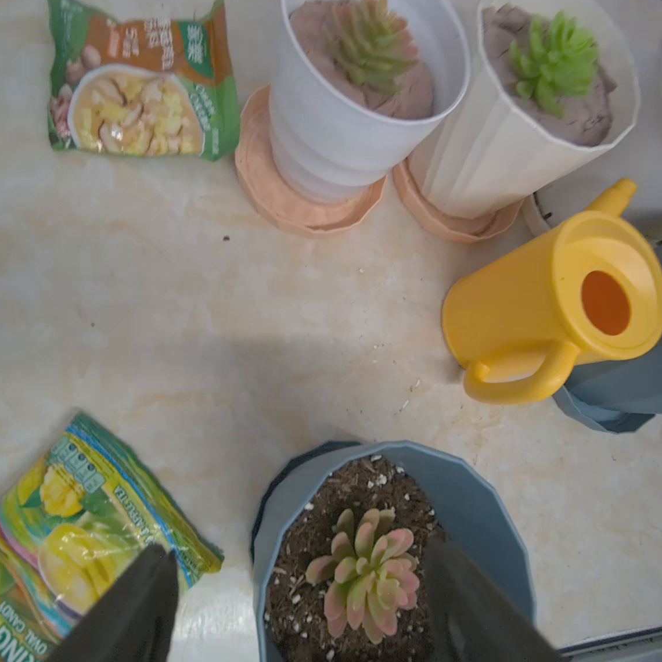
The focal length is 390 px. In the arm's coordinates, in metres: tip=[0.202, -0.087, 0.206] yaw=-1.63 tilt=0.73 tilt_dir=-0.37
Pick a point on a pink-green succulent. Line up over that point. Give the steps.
Pink-green succulent: at (367, 574)
Going straight down, the gripper lands at: (218, 471)
Gap right in the image ≈ 0.075 m
Gap up in the image ≈ -0.044 m
Image right, in the arm's axes = (cos(yaw), sin(yaw)) = (cos(-1.63), sin(-1.63)) = (-0.059, -0.998)
Image up, in the arm's axes = (-sin(yaw), cos(yaw)) = (0.998, -0.059)
Move = gap right × image right + gap up × image up = 0.075 × (-0.059, -0.998) + (-0.044) × (0.998, -0.059) = (-0.048, -0.072) m
Goal = tip + move = (0.202, -0.087) + (-0.048, -0.072) = (0.154, -0.159) m
Length of the move = √((-0.048)² + (-0.072)²) = 0.087 m
Lined up already (within 0.02 m)? 0.087 ≥ 0.02, so no
